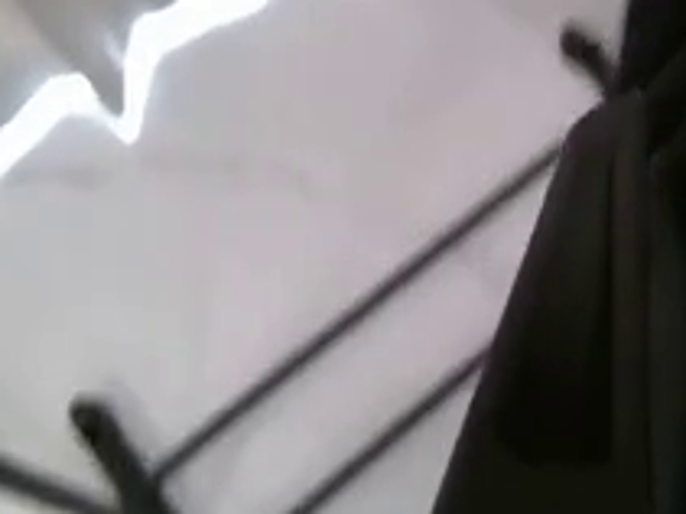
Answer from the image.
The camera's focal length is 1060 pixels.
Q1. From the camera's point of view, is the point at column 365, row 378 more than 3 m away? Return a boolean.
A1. false

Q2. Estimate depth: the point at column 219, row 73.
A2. 1.44 m

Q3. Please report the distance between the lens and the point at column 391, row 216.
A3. 1.28 m

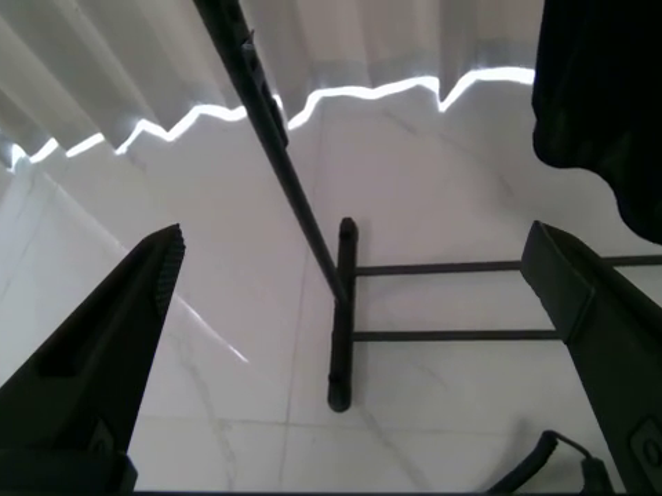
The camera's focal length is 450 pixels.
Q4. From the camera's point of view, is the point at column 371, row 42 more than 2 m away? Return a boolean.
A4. false

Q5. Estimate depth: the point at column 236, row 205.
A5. 1.09 m

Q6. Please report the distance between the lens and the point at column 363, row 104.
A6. 1.17 m

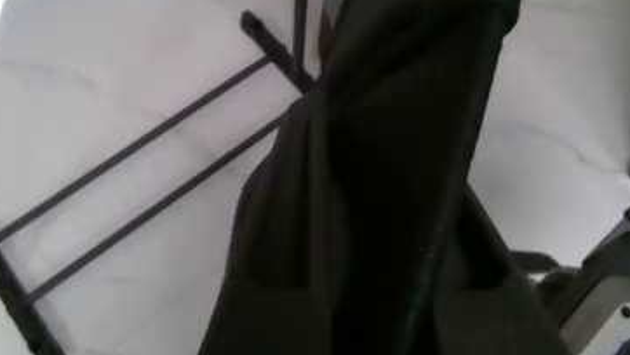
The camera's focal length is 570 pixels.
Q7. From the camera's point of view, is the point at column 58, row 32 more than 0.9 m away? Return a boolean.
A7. true

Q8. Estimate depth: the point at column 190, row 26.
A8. 1.28 m

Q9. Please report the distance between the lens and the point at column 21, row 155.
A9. 1.14 m

